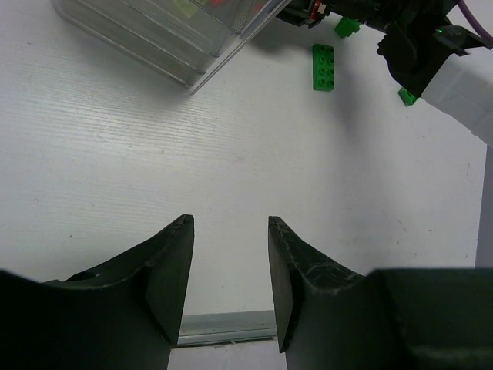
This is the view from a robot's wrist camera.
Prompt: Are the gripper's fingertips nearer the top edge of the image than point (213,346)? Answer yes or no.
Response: yes

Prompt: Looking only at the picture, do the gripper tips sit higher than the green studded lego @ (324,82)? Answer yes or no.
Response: no

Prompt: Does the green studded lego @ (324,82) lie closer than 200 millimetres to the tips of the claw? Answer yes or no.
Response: no

